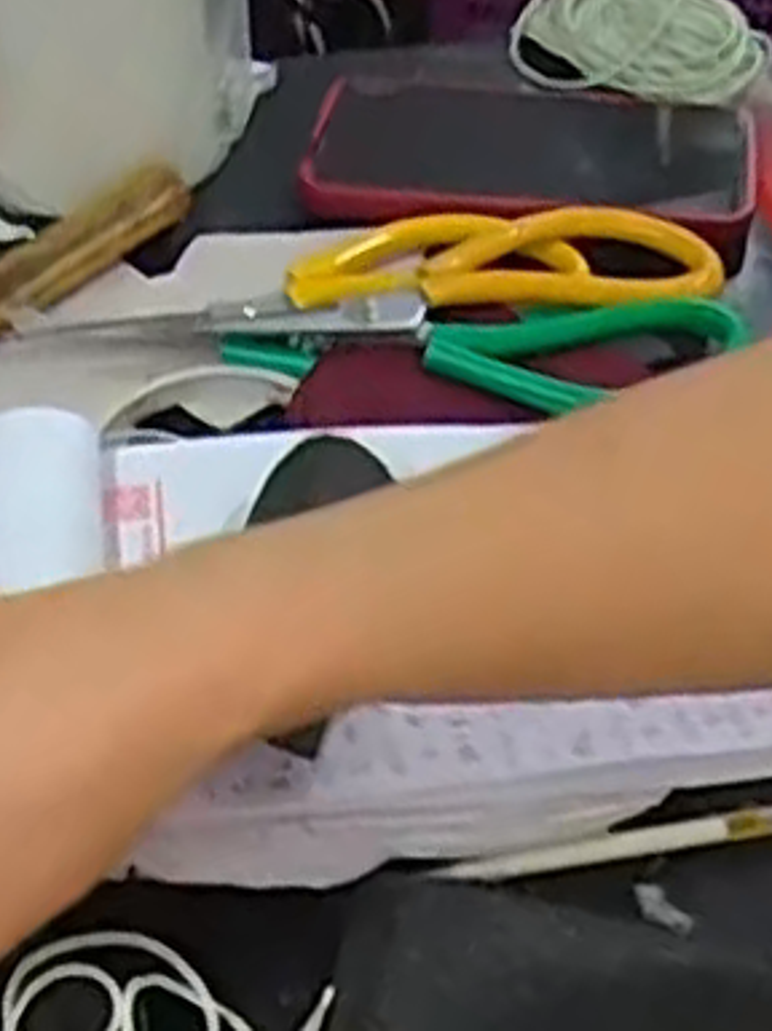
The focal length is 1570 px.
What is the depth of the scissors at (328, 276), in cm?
52.7
